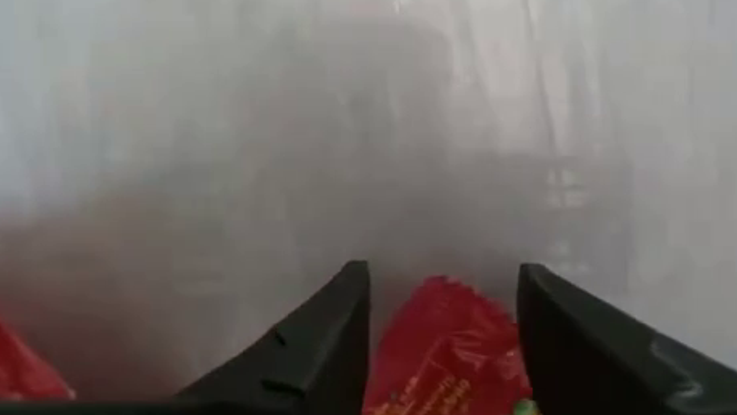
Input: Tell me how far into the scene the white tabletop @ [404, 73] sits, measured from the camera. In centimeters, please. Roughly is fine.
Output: 11 centimeters
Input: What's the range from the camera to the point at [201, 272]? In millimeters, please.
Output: 115 millimeters
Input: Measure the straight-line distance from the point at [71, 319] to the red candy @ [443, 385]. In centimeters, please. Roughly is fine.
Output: 8 centimeters
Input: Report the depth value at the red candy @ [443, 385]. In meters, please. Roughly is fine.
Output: 0.10 meters
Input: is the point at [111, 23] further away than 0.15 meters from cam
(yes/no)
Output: No
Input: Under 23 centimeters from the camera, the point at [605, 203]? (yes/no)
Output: Yes
